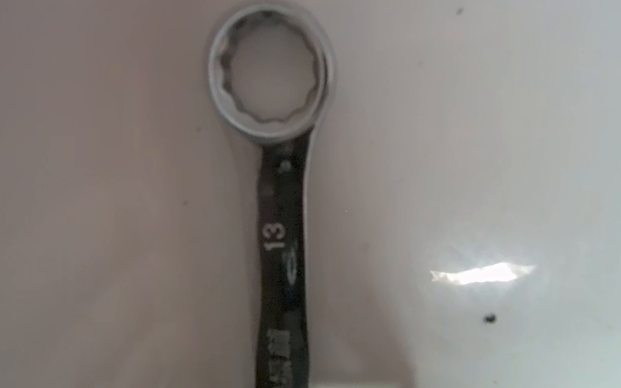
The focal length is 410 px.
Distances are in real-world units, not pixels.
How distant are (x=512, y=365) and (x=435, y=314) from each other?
0.081 feet

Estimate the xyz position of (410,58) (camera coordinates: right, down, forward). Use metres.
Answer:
(0.018, -0.022, 0.071)

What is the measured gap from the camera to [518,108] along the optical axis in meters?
0.072

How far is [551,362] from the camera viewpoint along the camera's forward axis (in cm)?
9.6

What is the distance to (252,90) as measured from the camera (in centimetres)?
7.5

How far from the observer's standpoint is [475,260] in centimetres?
8.7

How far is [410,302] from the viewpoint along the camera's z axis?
9.3cm

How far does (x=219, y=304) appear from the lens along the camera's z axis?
0.094 meters

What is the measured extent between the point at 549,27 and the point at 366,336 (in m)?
0.071

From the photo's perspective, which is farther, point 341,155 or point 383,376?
point 383,376

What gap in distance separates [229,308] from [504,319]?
0.209 ft

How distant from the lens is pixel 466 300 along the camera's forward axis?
0.092 m

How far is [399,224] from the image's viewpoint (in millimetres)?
85

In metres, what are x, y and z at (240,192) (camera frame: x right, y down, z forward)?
(-0.014, 0.000, 0.085)

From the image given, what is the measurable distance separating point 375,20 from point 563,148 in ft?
0.137

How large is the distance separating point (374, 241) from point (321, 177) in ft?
0.060

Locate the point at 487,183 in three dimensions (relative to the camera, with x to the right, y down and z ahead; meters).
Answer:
(0.035, -0.002, 0.079)

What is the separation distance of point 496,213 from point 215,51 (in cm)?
6.1

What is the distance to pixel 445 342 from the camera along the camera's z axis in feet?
0.318

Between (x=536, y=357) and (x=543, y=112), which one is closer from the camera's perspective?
(x=543, y=112)
